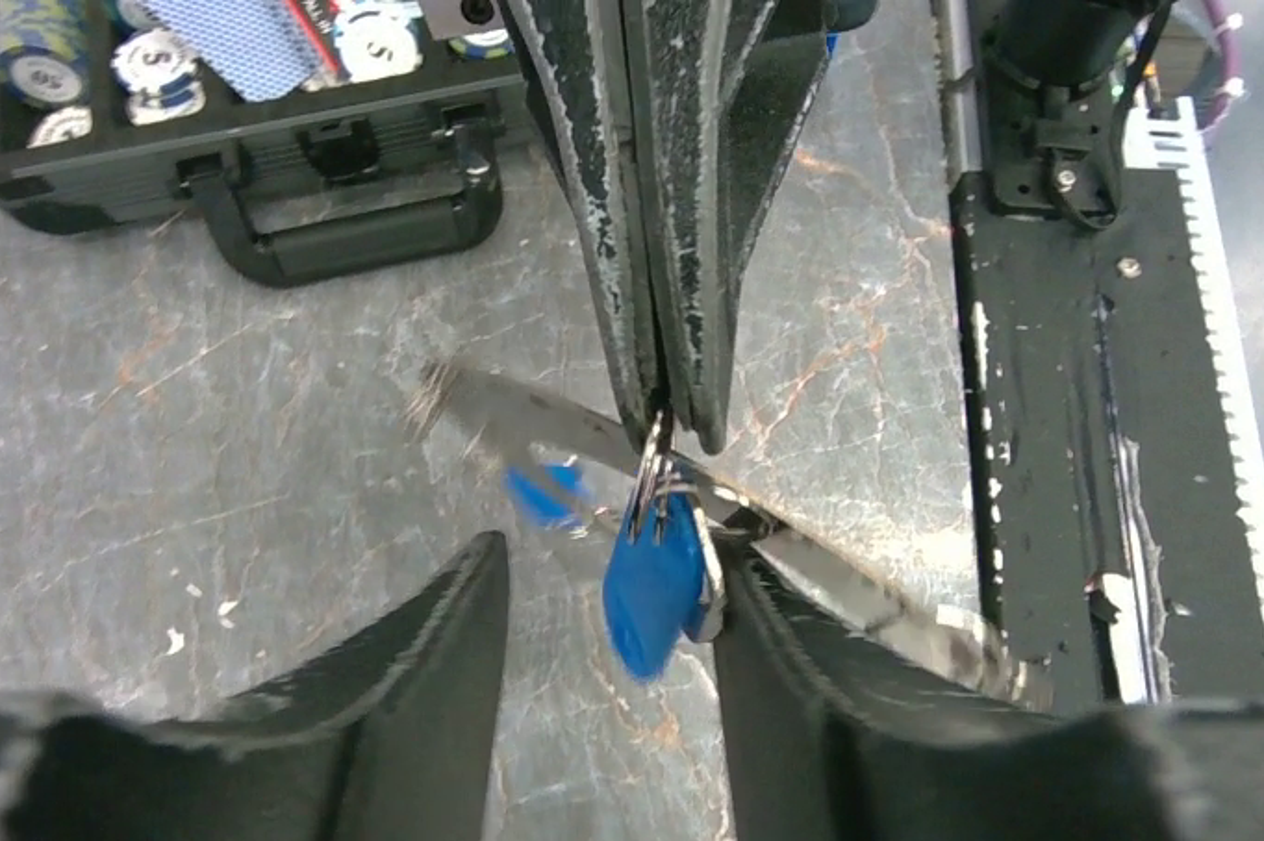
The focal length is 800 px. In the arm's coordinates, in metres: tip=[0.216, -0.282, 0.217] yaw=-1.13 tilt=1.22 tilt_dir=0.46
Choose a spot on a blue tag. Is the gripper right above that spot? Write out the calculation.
Blue tag: pixel (655, 597)
Spot straight below the gripper: (634, 650)
Gap right in the image ≈ 0.009 m
Gap up in the image ≈ -0.012 m (measured parallel to the ground, though from here the point appears above the landing spot)
Image right, in the arm's axes = (cos(yaw), sin(yaw)) = (cos(-1.13), sin(-1.13)) = (0.427, -0.904)
Image up, in the arm's axes = (-sin(yaw), cos(yaw)) = (0.904, 0.427)
Move = gap right × image right + gap up × image up = 0.009 × (0.427, -0.904) + (-0.012) × (0.904, 0.427) = (-0.007, -0.013) m
Target = tip + move = (0.216, -0.282) + (-0.007, -0.013) = (0.209, -0.295) m
Distance to move = √((-0.007)² + (-0.013)²) = 0.015 m
Lined up (within 0.02 m)? 0.015 < 0.02, so yes
